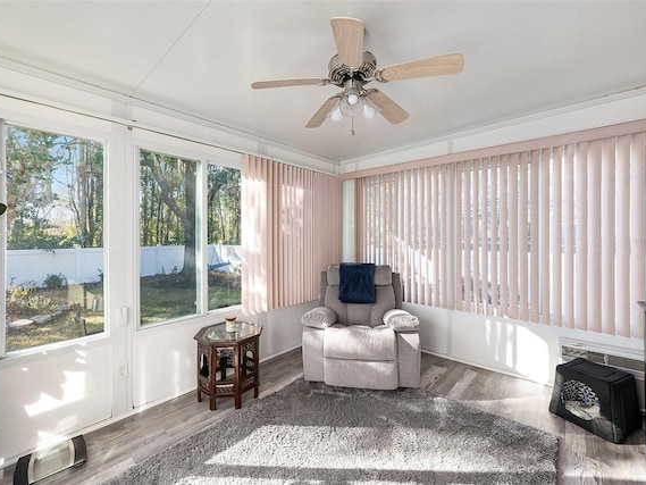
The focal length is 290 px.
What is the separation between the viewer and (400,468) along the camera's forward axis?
67.4 inches

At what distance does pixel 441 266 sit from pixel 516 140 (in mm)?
1398

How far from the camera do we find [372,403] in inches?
93.4

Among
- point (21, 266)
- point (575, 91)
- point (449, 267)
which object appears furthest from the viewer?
point (449, 267)

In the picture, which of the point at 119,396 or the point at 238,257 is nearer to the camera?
the point at 119,396

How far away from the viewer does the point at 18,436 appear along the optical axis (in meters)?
1.71

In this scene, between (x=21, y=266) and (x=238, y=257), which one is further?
(x=238, y=257)

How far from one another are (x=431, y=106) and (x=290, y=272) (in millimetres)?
2177

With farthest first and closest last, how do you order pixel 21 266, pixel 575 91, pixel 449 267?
pixel 449 267
pixel 575 91
pixel 21 266

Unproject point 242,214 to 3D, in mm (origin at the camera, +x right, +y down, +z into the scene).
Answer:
(-845, -293, 2957)

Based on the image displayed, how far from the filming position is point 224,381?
2.33 m

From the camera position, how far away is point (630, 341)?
7.77 feet

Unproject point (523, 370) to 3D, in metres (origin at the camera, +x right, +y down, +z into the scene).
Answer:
(1.90, 1.22, 2.83)

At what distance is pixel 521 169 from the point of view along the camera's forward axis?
108 inches

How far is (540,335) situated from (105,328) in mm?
3702

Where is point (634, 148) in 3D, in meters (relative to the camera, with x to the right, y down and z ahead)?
(2.33, -0.71, 2.28)

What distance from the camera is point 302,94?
223 cm

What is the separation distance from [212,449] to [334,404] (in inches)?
37.6

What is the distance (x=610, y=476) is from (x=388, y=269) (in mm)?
2053

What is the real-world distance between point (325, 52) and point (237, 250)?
2004 mm

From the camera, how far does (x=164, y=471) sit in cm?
163

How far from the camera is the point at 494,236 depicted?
9.49 feet

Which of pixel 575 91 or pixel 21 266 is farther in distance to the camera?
pixel 575 91
